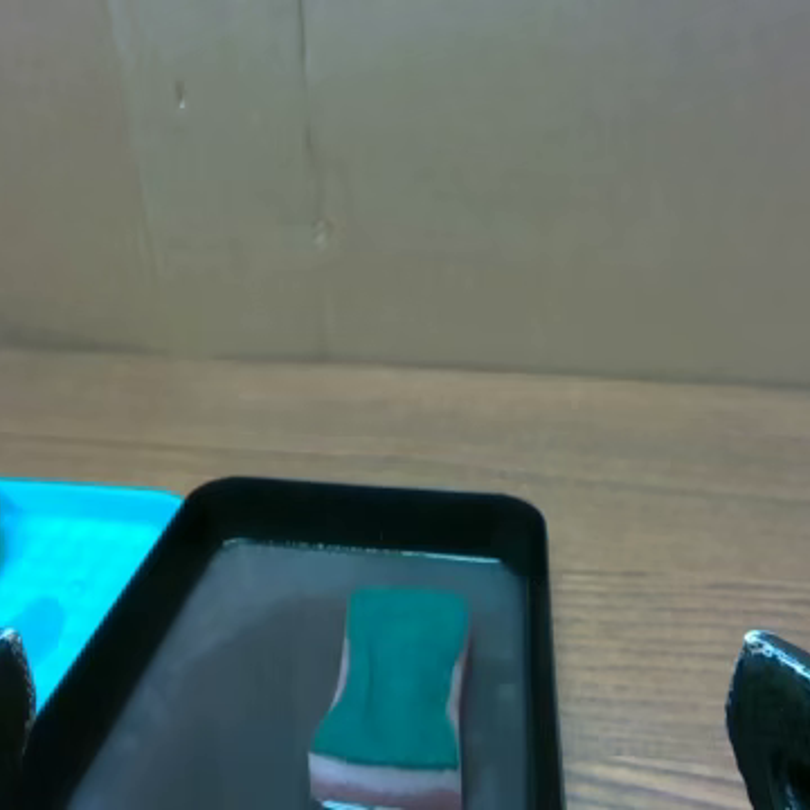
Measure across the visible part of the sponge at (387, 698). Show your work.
Real span ≈ 4.7 cm
Edge pixels: (334, 695), (458, 702)
Apparent span = √((458 − 334)² + (702 − 695)²) = 124 px
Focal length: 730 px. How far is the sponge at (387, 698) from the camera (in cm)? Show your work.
Distance = focal length × real span / apparent span = 730 × 4.7 / 124 = 27.7 cm
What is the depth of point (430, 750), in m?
0.259
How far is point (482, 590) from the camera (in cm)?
37.2
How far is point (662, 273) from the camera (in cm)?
56.2
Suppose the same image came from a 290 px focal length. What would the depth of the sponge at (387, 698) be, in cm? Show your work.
Distance = focal length × real span / apparent span = 290 × 4.7 / 124 = 11.0 cm
